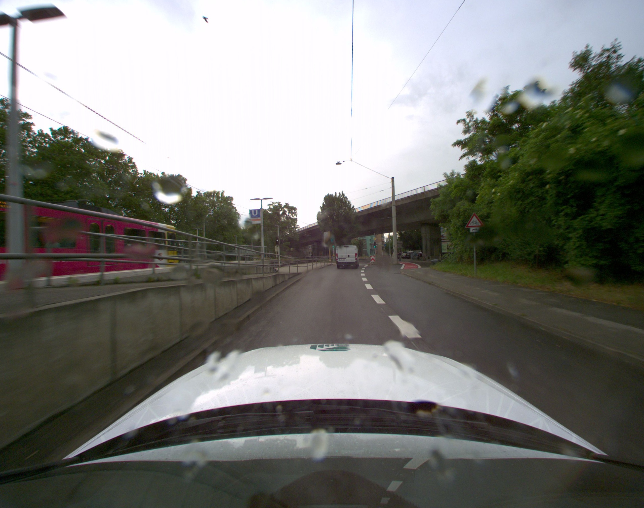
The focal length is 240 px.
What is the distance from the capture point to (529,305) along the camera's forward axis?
5.96 metres

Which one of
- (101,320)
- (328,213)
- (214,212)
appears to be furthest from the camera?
(214,212)

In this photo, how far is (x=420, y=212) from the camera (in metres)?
39.6

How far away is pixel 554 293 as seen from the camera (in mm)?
7162

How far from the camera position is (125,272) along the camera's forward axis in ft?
20.9

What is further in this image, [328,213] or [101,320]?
[328,213]

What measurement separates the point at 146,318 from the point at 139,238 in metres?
3.54

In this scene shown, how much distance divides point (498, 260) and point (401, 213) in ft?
98.2

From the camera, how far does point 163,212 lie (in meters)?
36.5

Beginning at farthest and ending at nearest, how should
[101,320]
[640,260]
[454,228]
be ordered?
[454,228] > [640,260] > [101,320]

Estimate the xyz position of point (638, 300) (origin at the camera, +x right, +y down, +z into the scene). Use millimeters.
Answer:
(6876, 1050, 5315)

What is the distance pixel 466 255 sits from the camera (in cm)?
1566

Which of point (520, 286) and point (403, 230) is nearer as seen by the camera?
point (520, 286)

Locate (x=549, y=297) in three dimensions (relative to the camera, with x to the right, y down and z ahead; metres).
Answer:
(6.15, 1.22, 6.63)

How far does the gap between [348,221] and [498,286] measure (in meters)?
31.8

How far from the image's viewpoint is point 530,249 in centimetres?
963

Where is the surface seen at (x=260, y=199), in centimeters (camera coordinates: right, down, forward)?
(-421, -336, 1532)

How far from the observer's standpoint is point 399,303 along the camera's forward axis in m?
7.37

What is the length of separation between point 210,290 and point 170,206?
1695 inches

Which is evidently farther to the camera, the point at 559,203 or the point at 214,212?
the point at 214,212

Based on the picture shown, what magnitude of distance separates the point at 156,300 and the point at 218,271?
6222 millimetres

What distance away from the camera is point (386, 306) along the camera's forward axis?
6901 mm

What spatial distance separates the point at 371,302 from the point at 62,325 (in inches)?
256
